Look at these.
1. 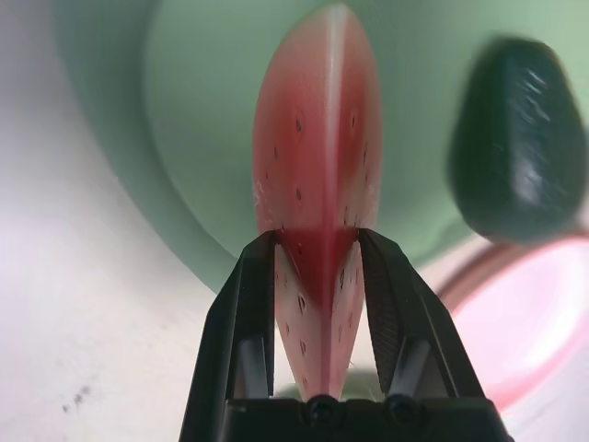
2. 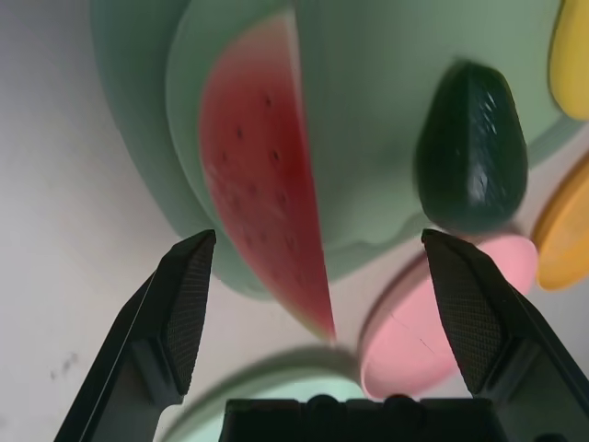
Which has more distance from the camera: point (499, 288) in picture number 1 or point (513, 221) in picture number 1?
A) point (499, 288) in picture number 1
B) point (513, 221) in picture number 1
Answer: A
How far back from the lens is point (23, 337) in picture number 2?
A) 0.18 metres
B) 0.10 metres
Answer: A
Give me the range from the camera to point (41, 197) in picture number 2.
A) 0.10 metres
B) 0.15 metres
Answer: B
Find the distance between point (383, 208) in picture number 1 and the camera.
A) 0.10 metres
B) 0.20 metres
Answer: B
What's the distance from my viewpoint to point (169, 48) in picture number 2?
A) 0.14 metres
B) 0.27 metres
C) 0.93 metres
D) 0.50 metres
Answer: A
